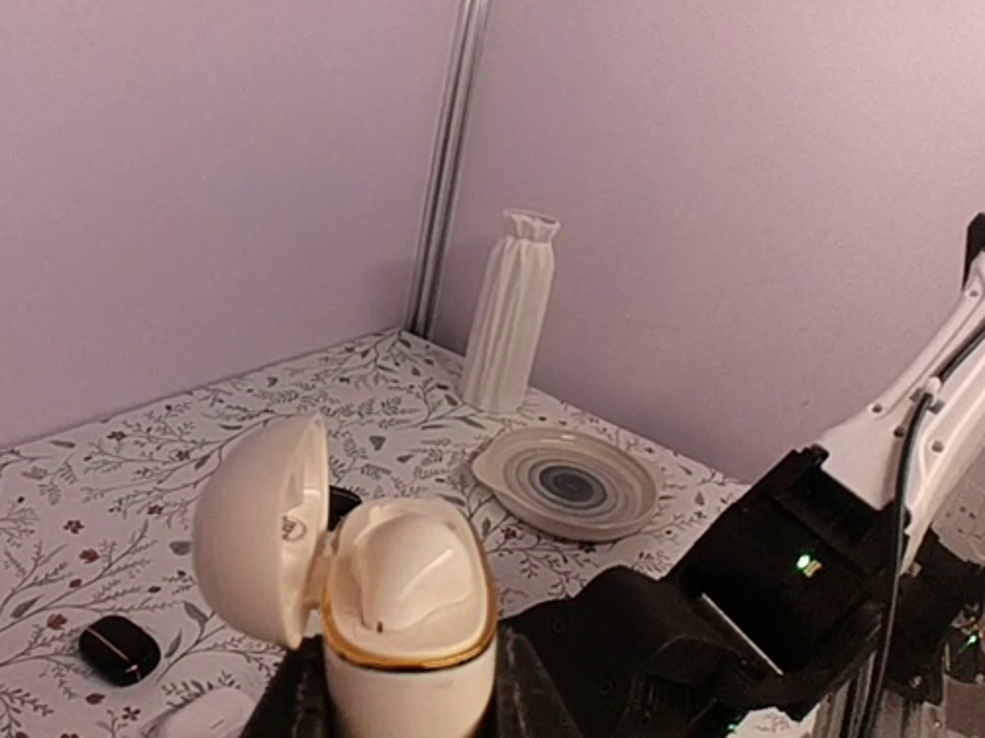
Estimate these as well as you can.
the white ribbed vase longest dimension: 0.241 m
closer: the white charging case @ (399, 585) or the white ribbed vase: The white charging case
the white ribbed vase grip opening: 0.079 m
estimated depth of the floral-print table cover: 0.464 m
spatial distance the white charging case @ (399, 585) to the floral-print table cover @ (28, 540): 0.517 m
